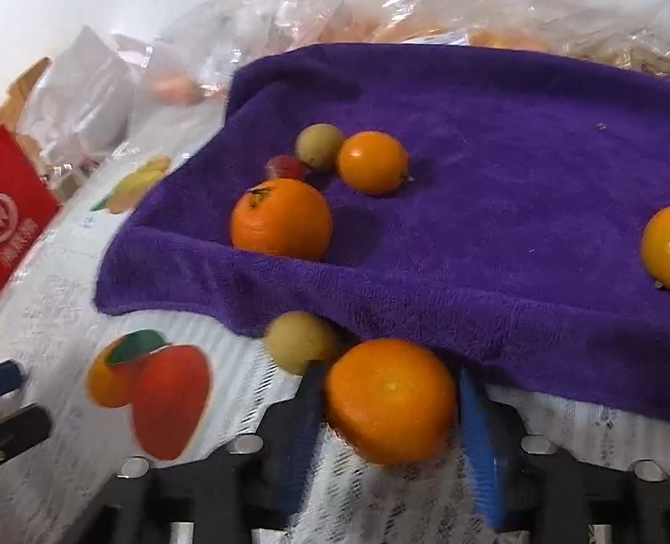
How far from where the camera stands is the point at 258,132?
0.714ft

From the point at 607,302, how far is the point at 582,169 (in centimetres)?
8.5

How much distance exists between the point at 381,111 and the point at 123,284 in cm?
19.1

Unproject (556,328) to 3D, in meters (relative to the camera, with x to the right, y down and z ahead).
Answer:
(0.060, 0.016, 0.091)

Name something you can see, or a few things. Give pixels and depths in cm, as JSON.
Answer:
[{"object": "yellow-green fruit", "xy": [319, 146], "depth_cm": 19.6}, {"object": "red fruit", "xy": [283, 166], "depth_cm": 19.0}, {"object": "purple towel", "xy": [510, 173], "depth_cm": 17.6}, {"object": "big mandarin", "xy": [280, 218], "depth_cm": 14.4}]

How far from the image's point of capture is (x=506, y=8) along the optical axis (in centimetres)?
22.6

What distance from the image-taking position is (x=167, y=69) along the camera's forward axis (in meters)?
0.333

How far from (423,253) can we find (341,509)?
10.4 centimetres

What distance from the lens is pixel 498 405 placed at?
8.8 centimetres

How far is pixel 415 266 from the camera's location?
15.4 cm

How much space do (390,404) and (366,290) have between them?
0.115 feet

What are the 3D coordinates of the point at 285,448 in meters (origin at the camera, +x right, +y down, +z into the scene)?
(-0.012, 0.039, 0.079)

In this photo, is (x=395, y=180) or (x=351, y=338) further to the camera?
(x=395, y=180)

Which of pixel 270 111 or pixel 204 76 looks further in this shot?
pixel 204 76

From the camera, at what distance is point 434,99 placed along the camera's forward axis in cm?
23.8

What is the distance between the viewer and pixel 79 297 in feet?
0.686

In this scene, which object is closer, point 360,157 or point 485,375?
point 485,375

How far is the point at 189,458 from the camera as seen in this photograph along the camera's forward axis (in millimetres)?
129
